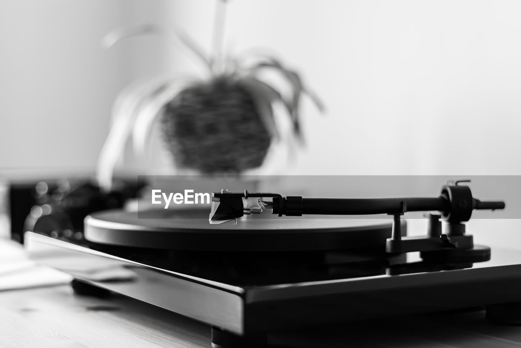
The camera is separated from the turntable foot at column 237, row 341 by 791 millimetres.
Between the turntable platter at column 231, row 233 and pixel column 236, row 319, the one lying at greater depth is the turntable platter at column 231, row 233.
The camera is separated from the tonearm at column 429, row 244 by 886 millimetres.
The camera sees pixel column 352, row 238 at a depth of 875 millimetres.
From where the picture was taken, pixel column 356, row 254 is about 880 millimetres away.
